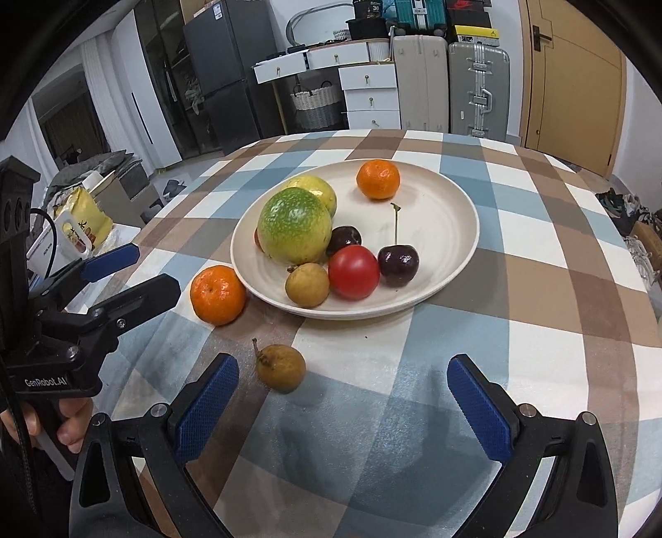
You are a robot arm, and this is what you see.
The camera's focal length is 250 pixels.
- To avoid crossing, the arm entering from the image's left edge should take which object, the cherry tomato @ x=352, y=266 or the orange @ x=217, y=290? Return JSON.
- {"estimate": "the orange"}
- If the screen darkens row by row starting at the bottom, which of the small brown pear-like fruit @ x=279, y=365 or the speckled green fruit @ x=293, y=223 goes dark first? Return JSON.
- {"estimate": "the small brown pear-like fruit"}
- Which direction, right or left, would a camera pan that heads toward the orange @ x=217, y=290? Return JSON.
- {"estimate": "left"}
